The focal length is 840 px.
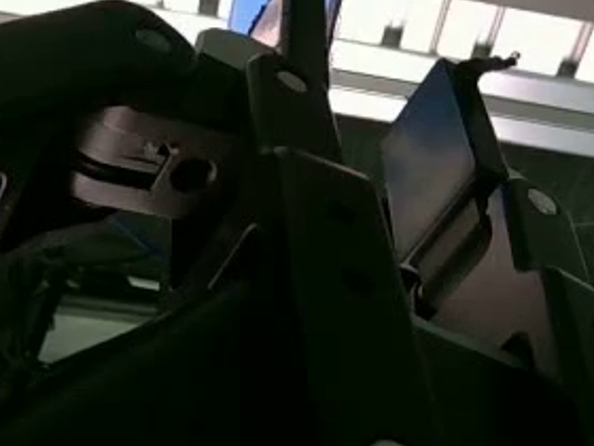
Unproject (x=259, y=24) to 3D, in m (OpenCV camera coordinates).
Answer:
(-0.007, -0.037, 0.155)

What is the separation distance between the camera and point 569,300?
3.84 inches

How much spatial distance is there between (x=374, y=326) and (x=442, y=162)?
61mm

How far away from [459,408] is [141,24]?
61 mm

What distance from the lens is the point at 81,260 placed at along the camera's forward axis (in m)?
1.41

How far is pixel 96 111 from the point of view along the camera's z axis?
100mm

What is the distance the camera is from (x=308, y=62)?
0.13m

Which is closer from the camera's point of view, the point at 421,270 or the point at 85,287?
the point at 421,270

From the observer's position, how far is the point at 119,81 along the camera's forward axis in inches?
3.91

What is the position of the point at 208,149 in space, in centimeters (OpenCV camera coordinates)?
(-1.2, -1.0, 11.2)

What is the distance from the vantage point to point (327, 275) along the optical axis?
0.270ft

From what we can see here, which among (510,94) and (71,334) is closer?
(510,94)

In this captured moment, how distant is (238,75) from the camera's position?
11.8 centimetres

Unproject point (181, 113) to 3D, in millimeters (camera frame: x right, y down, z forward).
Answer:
(-15, -14, 109)

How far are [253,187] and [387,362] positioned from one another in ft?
0.10

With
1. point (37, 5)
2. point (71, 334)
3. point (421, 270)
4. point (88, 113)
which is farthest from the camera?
point (71, 334)

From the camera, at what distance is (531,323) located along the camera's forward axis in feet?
0.33

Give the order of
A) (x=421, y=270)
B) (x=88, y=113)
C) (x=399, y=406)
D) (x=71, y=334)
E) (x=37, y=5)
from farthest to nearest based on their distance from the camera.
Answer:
(x=71, y=334) → (x=37, y=5) → (x=421, y=270) → (x=88, y=113) → (x=399, y=406)

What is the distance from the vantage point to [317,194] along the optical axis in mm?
91

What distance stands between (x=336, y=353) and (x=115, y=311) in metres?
1.37

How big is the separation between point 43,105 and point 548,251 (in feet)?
0.21

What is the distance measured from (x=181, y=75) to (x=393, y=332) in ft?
0.15

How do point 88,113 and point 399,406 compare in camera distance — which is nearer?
point 399,406
